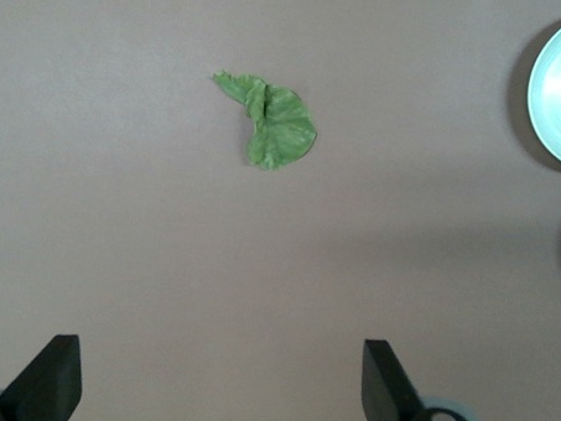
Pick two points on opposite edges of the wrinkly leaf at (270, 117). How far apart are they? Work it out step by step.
Physical size ≈ 11.9 cm
Edge pixels: (253, 76), (290, 162)
Size in pixels = √((290 - 253)² + (162 - 76)²) = 94 px
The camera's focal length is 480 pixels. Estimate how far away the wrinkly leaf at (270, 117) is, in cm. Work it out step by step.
Distance from the camera = focal length × physical size / size in pixels = 480 × 11.9 / 94 = 60.8 cm
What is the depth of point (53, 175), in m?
0.643
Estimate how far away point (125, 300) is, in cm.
65.8
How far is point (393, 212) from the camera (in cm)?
62.4
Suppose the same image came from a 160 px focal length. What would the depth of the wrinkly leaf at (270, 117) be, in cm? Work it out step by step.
Distance from the camera = focal length × physical size / size in pixels = 160 × 11.9 / 94 = 20.3 cm
